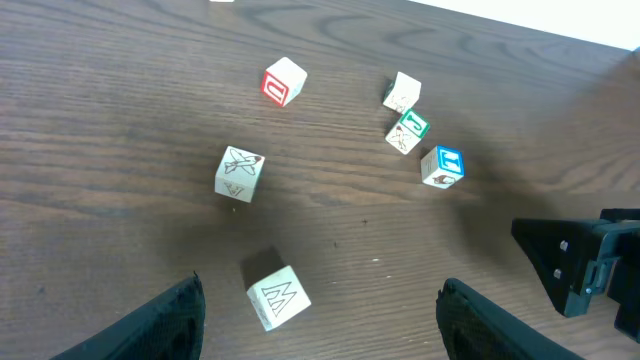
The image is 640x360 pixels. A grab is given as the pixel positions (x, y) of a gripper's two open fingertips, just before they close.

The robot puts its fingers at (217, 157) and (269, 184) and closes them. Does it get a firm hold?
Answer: Yes

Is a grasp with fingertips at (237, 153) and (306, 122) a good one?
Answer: No

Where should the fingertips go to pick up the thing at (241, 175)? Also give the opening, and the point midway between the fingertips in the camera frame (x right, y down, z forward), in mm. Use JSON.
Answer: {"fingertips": [[205, 171], [269, 188]], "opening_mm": 53, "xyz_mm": [-69, -1, 266]}

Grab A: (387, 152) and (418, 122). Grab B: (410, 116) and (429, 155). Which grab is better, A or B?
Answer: A

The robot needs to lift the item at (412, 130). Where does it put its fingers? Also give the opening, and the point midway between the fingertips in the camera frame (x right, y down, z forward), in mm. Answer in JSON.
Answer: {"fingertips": [[393, 116], [411, 156]], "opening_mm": 54, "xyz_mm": [87, -49, 355]}

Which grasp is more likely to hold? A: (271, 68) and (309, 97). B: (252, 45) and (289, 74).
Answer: A

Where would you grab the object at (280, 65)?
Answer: [[252, 84], [308, 93]]

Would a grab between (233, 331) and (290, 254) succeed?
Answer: Yes

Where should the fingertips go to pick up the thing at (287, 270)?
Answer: [[240, 321], [305, 282]]

